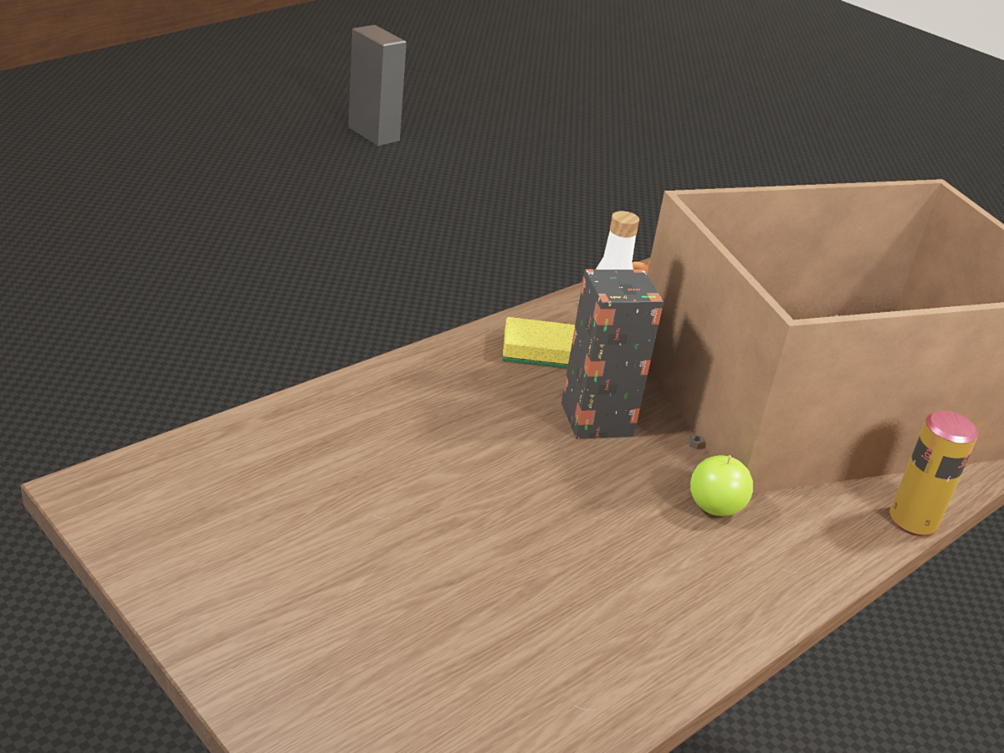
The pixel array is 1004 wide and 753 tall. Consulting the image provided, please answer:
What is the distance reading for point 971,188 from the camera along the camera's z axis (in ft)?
14.246

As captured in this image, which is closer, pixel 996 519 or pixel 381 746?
pixel 381 746

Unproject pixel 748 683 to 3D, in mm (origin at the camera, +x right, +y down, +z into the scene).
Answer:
(226, 282, 1075)

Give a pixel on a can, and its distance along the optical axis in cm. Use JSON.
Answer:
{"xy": [933, 472], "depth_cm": 121.3}

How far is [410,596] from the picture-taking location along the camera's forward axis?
1.104 metres

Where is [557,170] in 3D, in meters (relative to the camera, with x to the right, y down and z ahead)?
(0.193, -0.715, 4.060)

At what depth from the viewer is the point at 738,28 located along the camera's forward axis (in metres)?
5.657

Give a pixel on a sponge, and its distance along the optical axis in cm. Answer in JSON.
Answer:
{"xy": [537, 342], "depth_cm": 144.0}

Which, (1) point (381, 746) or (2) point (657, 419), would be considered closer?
(1) point (381, 746)

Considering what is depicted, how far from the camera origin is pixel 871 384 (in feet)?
4.096

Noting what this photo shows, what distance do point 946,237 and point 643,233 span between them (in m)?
2.254

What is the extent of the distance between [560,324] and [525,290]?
187.8 cm

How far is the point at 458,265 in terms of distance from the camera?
3428mm

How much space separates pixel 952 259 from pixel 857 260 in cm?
11.7

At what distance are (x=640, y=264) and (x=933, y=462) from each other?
480 mm

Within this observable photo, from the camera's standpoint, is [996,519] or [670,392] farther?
[996,519]

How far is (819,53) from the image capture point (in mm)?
5467

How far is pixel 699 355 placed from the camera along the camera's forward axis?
4.412 ft

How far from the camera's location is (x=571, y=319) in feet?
5.088
